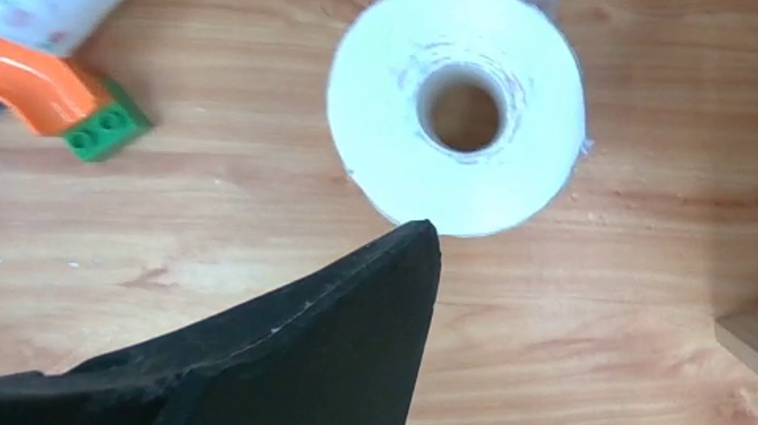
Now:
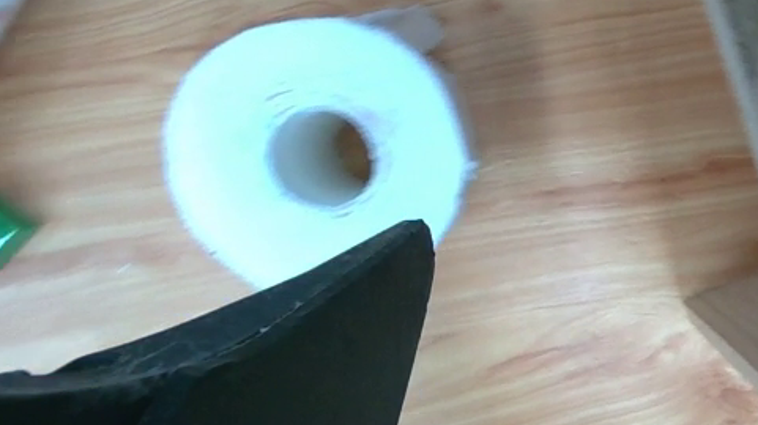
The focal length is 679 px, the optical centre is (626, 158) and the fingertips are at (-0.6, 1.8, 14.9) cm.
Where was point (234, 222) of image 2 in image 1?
[373, 148]
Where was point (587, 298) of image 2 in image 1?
[629, 298]
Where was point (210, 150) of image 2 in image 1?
[370, 80]
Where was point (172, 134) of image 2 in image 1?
[340, 59]
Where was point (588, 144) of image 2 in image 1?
[661, 157]
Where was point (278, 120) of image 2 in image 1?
[432, 67]
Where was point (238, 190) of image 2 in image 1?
[387, 121]
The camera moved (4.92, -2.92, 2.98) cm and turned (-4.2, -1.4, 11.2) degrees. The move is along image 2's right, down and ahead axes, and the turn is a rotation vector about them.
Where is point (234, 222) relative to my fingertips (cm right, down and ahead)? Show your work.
In image 1: (373, 148)
Lens distortion: small
Corrected for the turn = (373, 148) rotated by (4.2, 1.4, -11.2) degrees = (389, 146)
Parallax in x = 389 - 234 = 155 px
Pixels from centre = 389 - 626 = -237 px
Depth = (focal length × move right - pixels from centre × move ahead) / parallax = (679 × 4.92 - (-237) × 2.98) / 155 = (3340.68 - (-706.26)) / 155 = 4046.94 / 155 = 26.1 cm
Right of the camera ≈ -15.3 cm
Down from the camera ≈ 2.5 cm
From the fingertips = (right, down, depth) - fingertips = (-15.3, 2.5, 26.1) - (-0.6, 1.8, 14.9) = (-14.7, 0.7, 11.2) cm
Between the fingers? no
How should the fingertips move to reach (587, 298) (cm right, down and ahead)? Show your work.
In image 1: (629, 298)
Lens distortion: small
Corrected for the turn = (629, 298) rotated by (4.2, 1.4, -11.2) degrees = (667, 242)
Parallax in x = 667 - 587 = 80 px
Pixels from centre = 667 - 626 = 41 px
Depth = (focal length × move right - pixels from centre × move ahead) / parallax = (679 × 4.92 - 41 × 2.98) / 80 = (3340.68 - 122.18) / 80 = 3218.5 / 80 = 40.2 cm
Right of the camera = (x - centre x) × depth / focal length = (587 - 626) × 40.2 / 679 = -2.3 cm
Down from the camera = (y - centre y) × depth / focal length = (298 - 158) × 40.2 / 679 = 8.3 cm
From the fingertips = (right, down, depth) - fingertips = (-2.3, 8.3, 40.2) - (-0.6, 1.8, 14.9) = (-1.7, 6.5, 25.3) cm
Between the fingers? no
